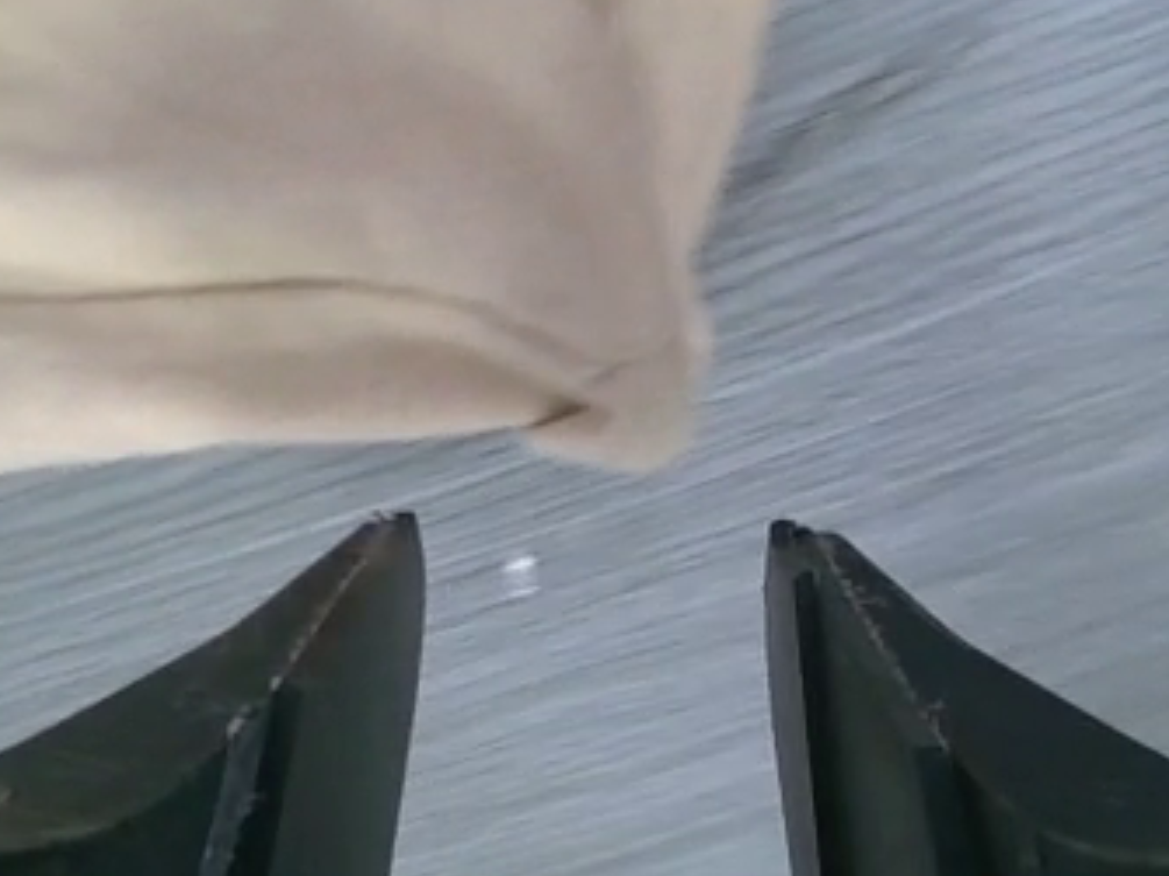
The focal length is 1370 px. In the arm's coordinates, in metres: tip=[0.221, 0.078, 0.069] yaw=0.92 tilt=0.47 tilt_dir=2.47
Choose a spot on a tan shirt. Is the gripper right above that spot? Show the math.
Tan shirt: at (102, 5)
Spot straight below the gripper: (601, 414)
Gap right in the picture ≈ -0.063 m
Gap up in the picture ≈ 0.053 m
Picture right, in the arm's axes = (cos(yaw), sin(yaw)) = (cos(0.92), sin(0.92)) = (0.606, 0.796)
Picture up, in the arm's axes = (-sin(yaw), cos(yaw)) = (-0.796, 0.606)
Move = gap right × picture right + gap up × picture up = -0.063 × (0.606, 0.796) + 0.053 × (-0.796, 0.606) = (-0.080, -0.018) m
Target = tip + move = (0.221, 0.078) + (-0.080, -0.018) = (0.141, 0.060) m
Distance to move = √((-0.080)² + (-0.018)²) = 0.082 m
Lined up (within 0.02 m)? 0.082 ≥ 0.02, so no
